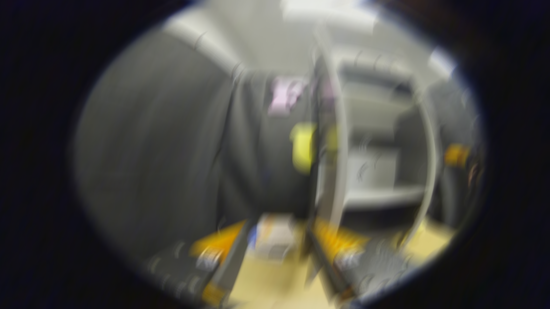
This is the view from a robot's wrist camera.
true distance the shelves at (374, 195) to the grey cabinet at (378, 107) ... 484 millimetres
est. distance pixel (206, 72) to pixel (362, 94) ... 1028 millimetres
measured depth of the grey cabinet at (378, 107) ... 506 millimetres
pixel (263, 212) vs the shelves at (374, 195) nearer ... the shelves at (374, 195)
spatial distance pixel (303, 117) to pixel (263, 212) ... 843 millimetres
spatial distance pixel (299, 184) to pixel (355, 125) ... 555 millimetres
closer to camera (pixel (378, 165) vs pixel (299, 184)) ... pixel (378, 165)
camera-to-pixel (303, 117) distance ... 969 millimetres
